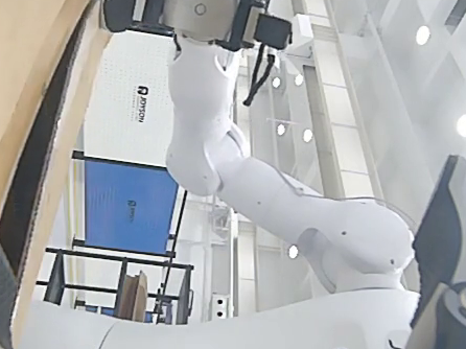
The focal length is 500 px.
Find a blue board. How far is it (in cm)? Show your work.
Position in the image: (131, 202)
Endpoints: (85, 202), (173, 213)
Size in the image = sqrt((173 - 85)^2 + (213 - 202)^2) = 89 px
Real size: about 79.4 cm
Depth = focal length * real size / size in the image = 500 * 79.4 / 89 = 446.1 cm
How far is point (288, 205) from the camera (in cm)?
71.1
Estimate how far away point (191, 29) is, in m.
0.395
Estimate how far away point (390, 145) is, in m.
6.115
